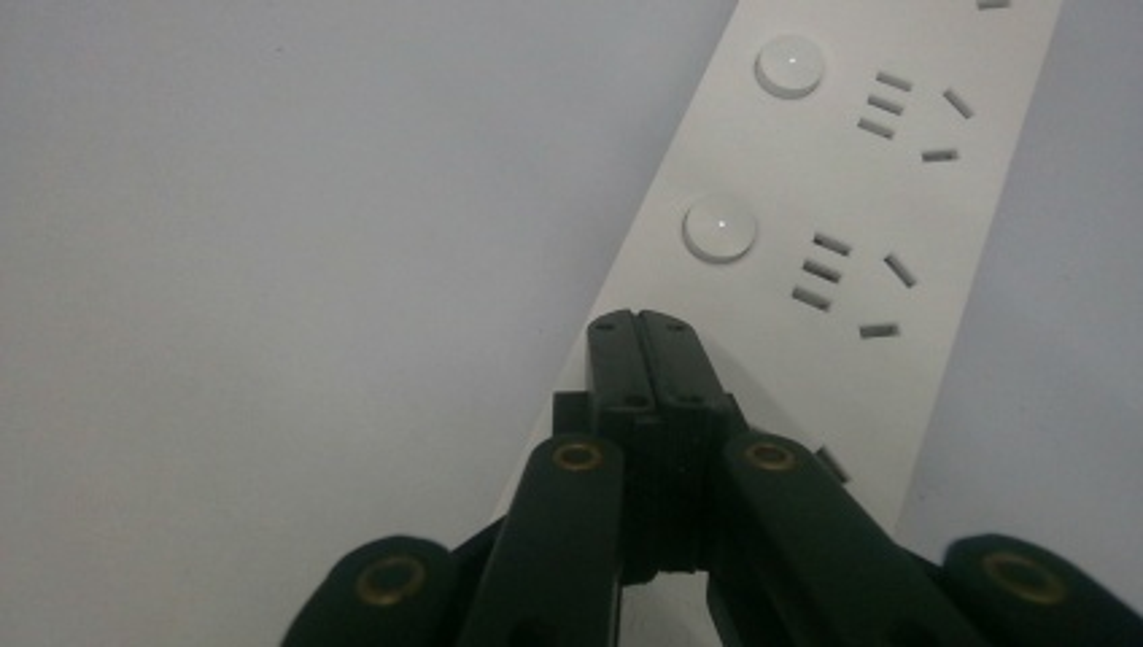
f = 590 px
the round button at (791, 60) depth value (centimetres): 13
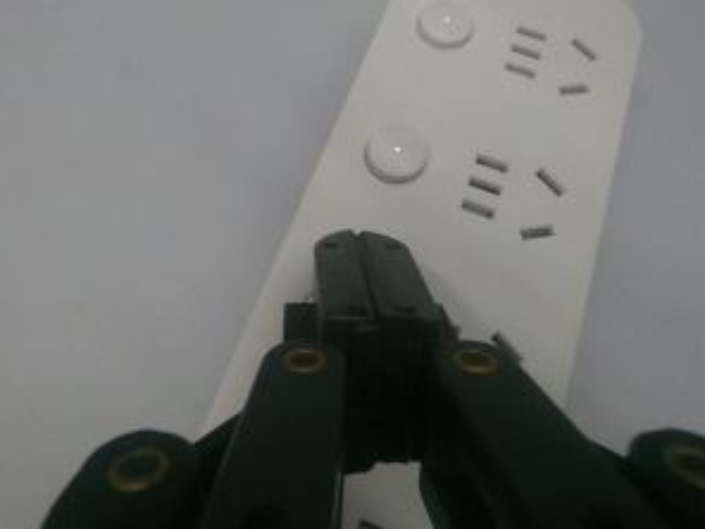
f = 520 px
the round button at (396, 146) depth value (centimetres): 12
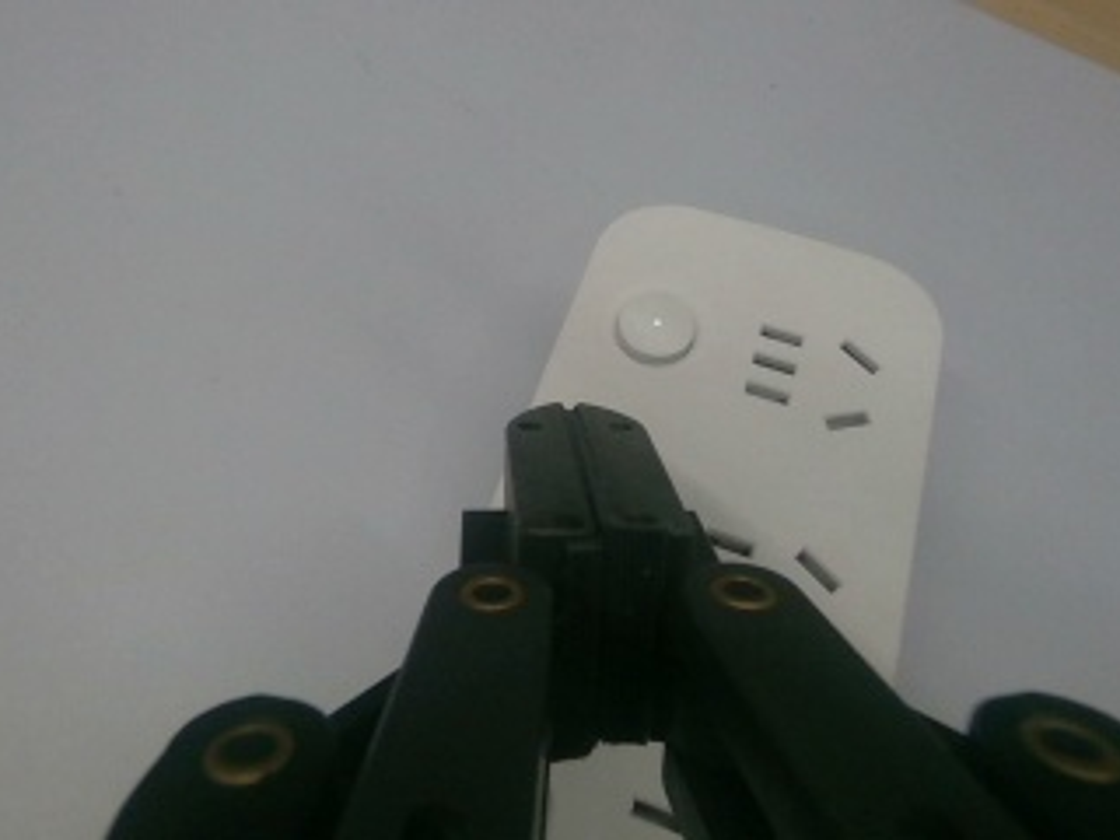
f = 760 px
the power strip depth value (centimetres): 14
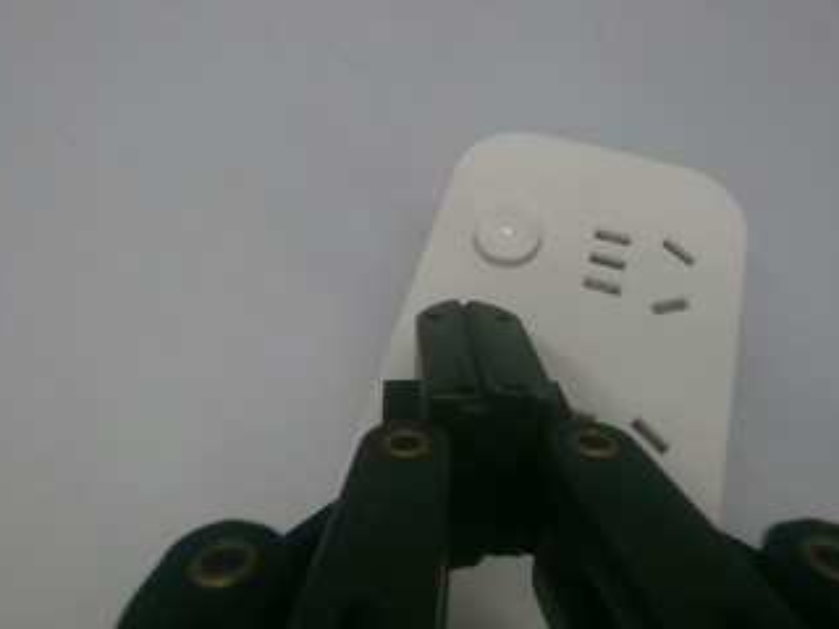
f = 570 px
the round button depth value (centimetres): 12
